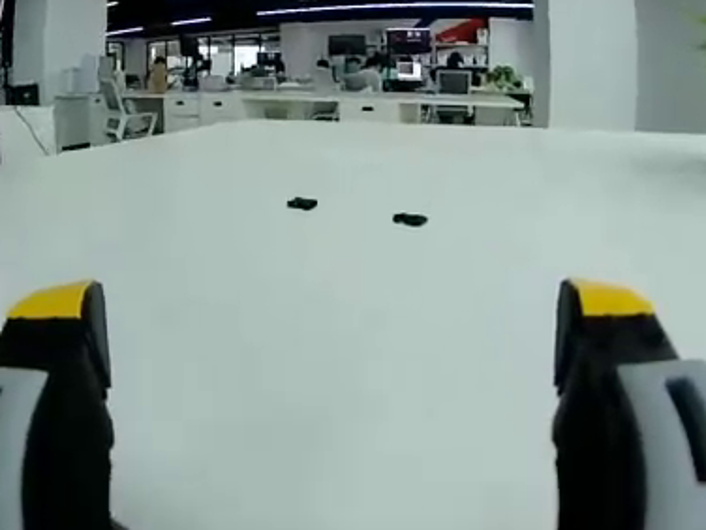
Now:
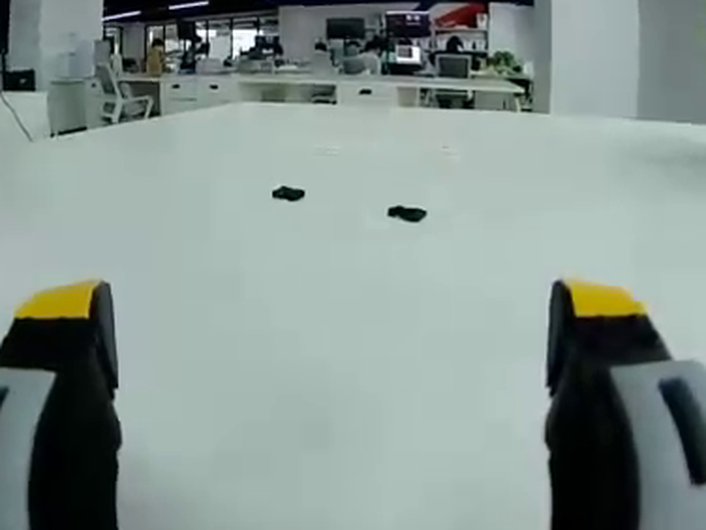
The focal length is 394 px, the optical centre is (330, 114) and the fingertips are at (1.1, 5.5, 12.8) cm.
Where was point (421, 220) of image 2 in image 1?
[422, 226]
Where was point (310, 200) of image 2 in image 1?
[318, 209]
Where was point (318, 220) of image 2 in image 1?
[322, 229]
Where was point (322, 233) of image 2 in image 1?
[325, 241]
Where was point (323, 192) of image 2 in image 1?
[328, 202]
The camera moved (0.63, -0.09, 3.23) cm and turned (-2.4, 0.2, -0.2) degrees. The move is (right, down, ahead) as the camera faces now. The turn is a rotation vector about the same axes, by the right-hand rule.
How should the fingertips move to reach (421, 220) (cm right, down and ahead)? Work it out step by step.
In image 1: (422, 226)
Lens distortion: small
With the camera's turn undone = (422, 226) rotated by (2.4, -0.2, 0.2) degrees = (419, 209)
Shift in y = 209 - 220 = -11 px
Pixels from centre = 209 - 114 = 95 px
Depth = (focal length * move down - pixels from centre * move ahead) / shift = (394 * (-0.09) - 95 * 3.23) / (-11) = (-35.46 - 306.85) / (-11) = -342.31 / (-11) = 31.1 cm
Right of the camera ~ 7.5 cm
Down from the camera ~ 8.8 cm
Offset = (right, down, depth) - fingertips = (7.5, 8.8, 31.1) - (1.1, 5.5, 12.8) = (6.4, 3.3, 18.3) cm
Between the fingers? no
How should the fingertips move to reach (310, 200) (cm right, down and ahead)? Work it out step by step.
In image 1: (318, 209)
Lens distortion: small
With the camera's turn undone = (318, 209) rotated by (2.4, -0.2, 0.2) degrees = (316, 192)
Shift in y = 192 - 200 = -8 px, too small to triangulate
Depth by eye ~ 37.6 cm
Right of the camera = (x - centre x) * depth / focal length = (310 - 330) * 37.6 / 394 = -1.9 cm
Down from the camera = (y - centre y) * depth / focal length = (200 - 114) * 37.6 / 394 = 8.2 cm
Offset = (right, down, depth) - fingertips = (-1.9, 8.2, 37.6) - (1.1, 5.5, 12.8) = (-3.0, 2.7, 24.8) cm
Between the fingers? no
